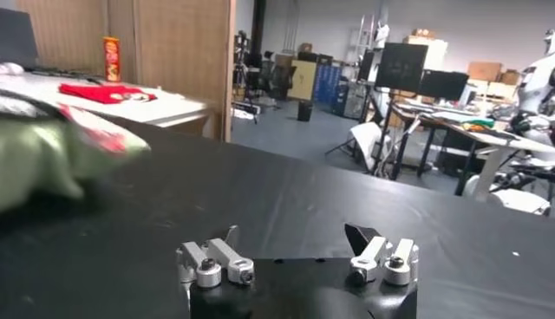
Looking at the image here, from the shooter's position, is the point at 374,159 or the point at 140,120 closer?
the point at 140,120

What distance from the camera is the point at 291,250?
351 millimetres

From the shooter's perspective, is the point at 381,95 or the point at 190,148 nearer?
the point at 190,148

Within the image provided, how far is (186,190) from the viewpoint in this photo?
460 mm

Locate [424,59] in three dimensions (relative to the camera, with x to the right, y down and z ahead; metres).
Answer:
(1.009, -0.727, 1.959)

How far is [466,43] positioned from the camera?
5987 millimetres

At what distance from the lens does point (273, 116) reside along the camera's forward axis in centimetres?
534.3

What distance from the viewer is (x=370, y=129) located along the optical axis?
339.9 centimetres

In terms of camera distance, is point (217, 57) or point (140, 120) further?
point (217, 57)

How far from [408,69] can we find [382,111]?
1.834m

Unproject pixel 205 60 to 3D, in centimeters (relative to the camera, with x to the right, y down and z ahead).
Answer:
(-39.3, -56.1, 153.2)

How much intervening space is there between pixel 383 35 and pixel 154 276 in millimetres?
3855

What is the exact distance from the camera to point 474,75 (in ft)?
19.684

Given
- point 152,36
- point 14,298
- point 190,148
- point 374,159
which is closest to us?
point 14,298

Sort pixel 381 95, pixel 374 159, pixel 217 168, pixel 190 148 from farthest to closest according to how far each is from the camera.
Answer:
pixel 381 95 > pixel 374 159 > pixel 190 148 > pixel 217 168

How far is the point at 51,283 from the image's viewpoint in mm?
260

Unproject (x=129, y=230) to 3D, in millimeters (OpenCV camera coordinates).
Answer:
(-183, 80, 347)

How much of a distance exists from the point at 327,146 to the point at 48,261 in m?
3.814

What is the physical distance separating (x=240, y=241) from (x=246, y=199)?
4.26 inches

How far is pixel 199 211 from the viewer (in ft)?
1.334

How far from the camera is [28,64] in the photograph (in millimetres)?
1323

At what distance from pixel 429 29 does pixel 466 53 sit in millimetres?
926

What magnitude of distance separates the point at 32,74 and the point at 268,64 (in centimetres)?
557.6
